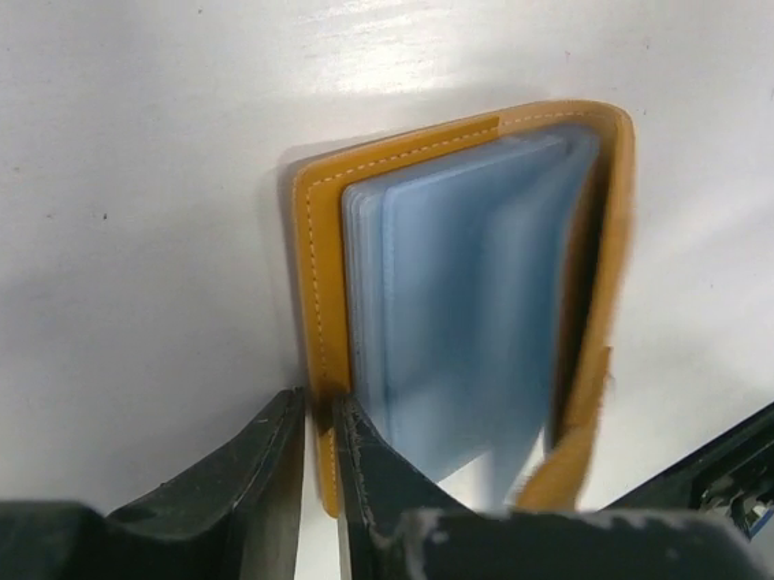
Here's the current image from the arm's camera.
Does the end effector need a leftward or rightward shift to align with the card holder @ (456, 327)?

Right

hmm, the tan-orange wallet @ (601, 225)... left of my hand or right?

Right

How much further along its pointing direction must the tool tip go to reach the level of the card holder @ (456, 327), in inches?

About 0.7 inches

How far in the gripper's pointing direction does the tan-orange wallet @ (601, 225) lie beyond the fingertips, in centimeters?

About 5.6 centimeters

